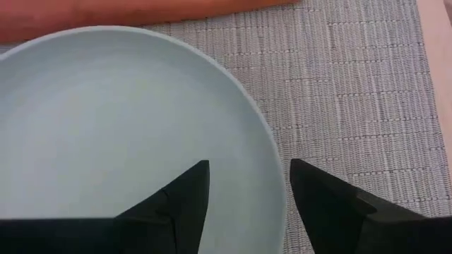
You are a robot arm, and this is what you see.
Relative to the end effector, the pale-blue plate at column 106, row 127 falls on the left.
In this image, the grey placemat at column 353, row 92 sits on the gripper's right.
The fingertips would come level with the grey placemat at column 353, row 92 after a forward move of 6 cm.
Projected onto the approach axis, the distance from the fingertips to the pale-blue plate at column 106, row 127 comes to 4 cm.
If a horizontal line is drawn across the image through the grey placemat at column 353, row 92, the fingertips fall below it.
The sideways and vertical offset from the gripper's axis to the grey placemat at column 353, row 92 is 8 cm to the right and 2 cm up.
